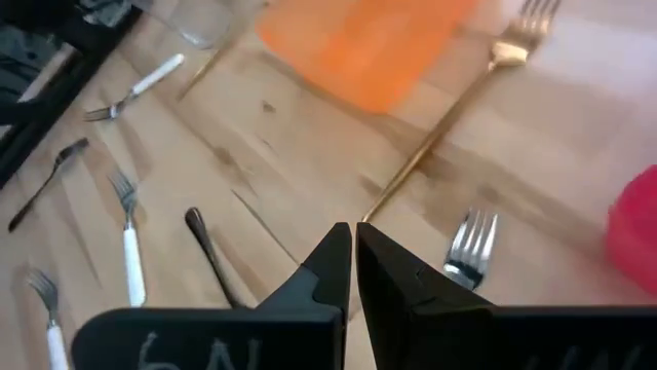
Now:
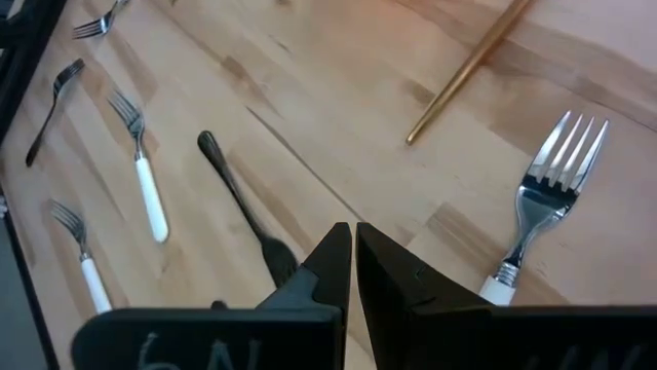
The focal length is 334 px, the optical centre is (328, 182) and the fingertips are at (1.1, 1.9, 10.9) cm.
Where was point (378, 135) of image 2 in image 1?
[338, 218]
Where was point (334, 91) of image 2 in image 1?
[305, 181]
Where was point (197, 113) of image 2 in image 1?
[187, 192]
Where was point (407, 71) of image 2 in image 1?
[362, 169]
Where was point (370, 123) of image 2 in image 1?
[332, 208]
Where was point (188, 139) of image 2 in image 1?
[176, 214]
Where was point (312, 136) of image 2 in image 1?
[285, 216]
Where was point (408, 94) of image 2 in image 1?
[362, 187]
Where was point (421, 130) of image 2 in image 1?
[372, 214]
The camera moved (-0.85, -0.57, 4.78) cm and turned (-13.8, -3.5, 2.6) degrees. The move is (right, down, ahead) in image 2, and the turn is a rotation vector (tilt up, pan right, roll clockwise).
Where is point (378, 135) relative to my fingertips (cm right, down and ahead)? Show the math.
Match in image 1: (338, 218)
Lens distortion: small
Without the rotation = (338, 218) rotated by (13.8, 3.5, -2.6) degrees = (358, 136)
Disparity in x = 358 - 378 = -20 px
Pixels from centre = 358 - 328 = 30 px
Depth = (focal length × move right - pixels from centre × move ahead) / disparity = (334 × (-0.85) - 30 × 4.78) / (-20) = (-283.9 - 143.4) / (-20) = -427.3 / (-20) = 21.4 cm
Right of the camera = (x - centre x) × depth / focal length = (378 - 328) × 21.4 / 334 = 3.2 cm
Down from the camera = (y - centre y) × depth / focal length = (135 - 182) × 21.4 / 334 = -3.0 cm
Offset = (right, down, depth) - fingertips = (3.2, -3.0, 21.4) - (1.1, 1.9, 10.9) = (2.1, -4.9, 10.5) cm
Between the fingers? no
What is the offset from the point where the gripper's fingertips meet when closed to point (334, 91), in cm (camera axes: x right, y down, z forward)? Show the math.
Match in image 1: (305, 181)
Lens distortion: small, but the shift is too small to rely on once the turn is undone
Estimated depth ≈ 23.1 cm
Right of the camera = (x - centre x) × depth / focal length = (334 - 328) × 23.1 / 334 = 0.4 cm
Down from the camera = (y - centre y) × depth / focal length = (91 - 182) × 23.1 / 334 = -6.3 cm
Offset = (right, down, depth) - fingertips = (0.4, -6.3, 23.1) - (1.1, 1.9, 10.9) = (-0.7, -8.2, 12.2) cm
Between the fingers? no
